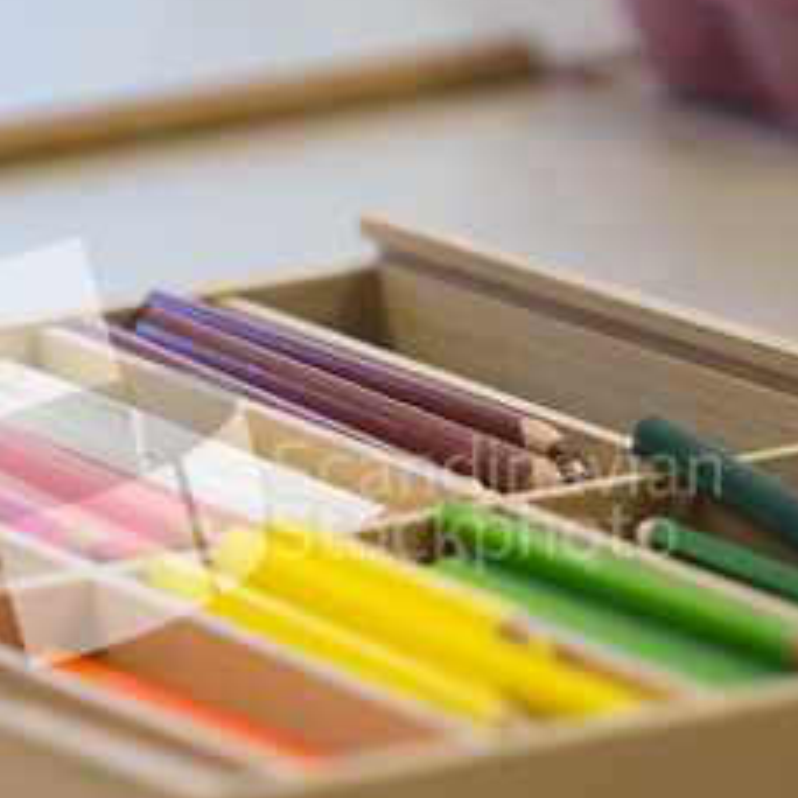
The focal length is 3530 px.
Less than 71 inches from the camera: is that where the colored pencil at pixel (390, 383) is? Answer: Yes
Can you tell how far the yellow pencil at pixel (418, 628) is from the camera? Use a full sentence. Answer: The scene depth at the yellow pencil at pixel (418, 628) is 37.7 inches.
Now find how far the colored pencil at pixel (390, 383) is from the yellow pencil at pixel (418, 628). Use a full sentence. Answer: The estimated distance from the colored pencil at pixel (390, 383) to the yellow pencil at pixel (418, 628) is 7.7 inches.
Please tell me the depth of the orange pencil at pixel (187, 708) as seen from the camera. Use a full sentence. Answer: In this image, the depth of the orange pencil at pixel (187, 708) is roughly 37.5 inches.
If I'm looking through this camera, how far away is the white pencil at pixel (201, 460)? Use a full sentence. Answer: The camera sees the white pencil at pixel (201, 460) at a depth of 42.5 inches.
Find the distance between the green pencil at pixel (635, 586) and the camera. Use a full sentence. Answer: Looking through the camera, the green pencil at pixel (635, 586) is about 38.8 inches away.
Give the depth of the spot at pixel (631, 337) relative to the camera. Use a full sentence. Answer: The spot at pixel (631, 337) appears at a camera distance of 46.1 inches.
